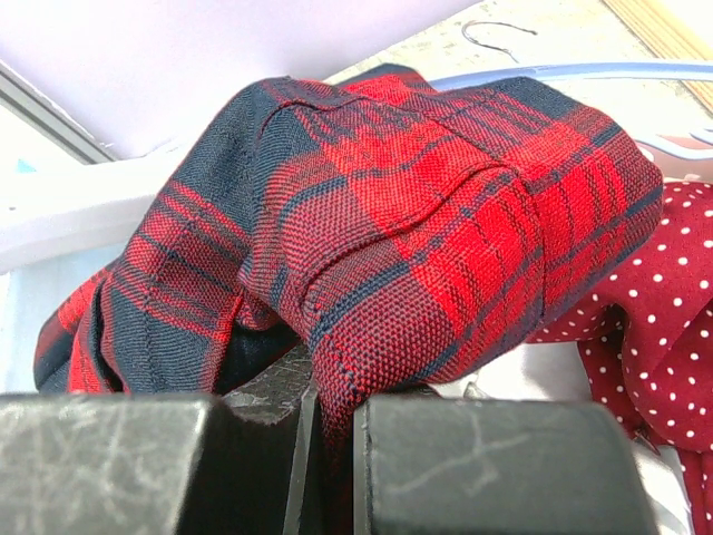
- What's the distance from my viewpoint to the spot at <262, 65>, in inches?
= 24.3
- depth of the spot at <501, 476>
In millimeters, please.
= 30
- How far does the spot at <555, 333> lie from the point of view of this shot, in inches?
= 9.3
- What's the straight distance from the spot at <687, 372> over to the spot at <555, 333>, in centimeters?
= 6.0
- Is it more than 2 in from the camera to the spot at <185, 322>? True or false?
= True.
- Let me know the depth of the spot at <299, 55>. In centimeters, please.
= 61.4
